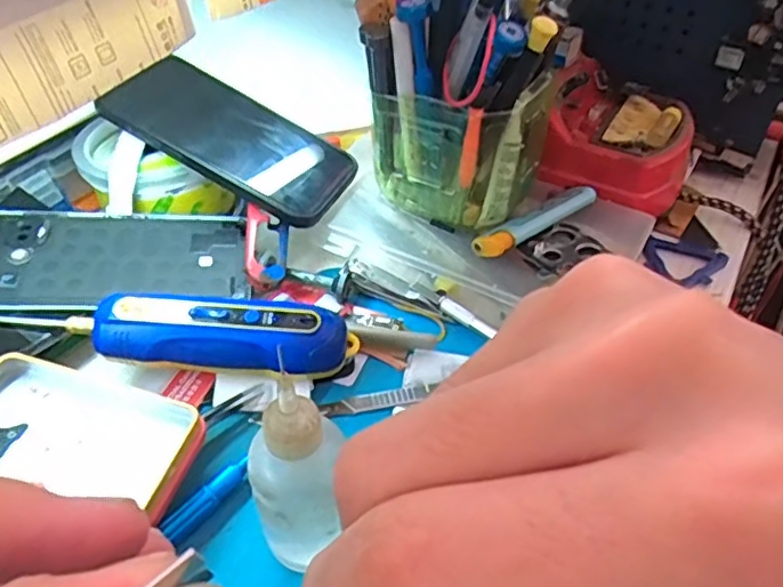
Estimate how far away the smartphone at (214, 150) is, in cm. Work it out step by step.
Edges: (124, 80), (336, 201)
Real size across the view: about 14.6 cm
Size in the image = sqrt((336 - 124)^2 + (201 - 80)^2) = 244 px
Focal length: about 660 px
Depth = focal length * real size / size in the image = 660 * 14.6 / 244 = 39.5 cm
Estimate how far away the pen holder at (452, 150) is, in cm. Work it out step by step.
Edges: (371, 134), (546, 134)
Real size across the view: about 9.9 cm
Size in the image = 546 - 371 = 175 px
Depth = focal length * real size / size in the image = 660 * 9.9 / 175 = 37.3 cm
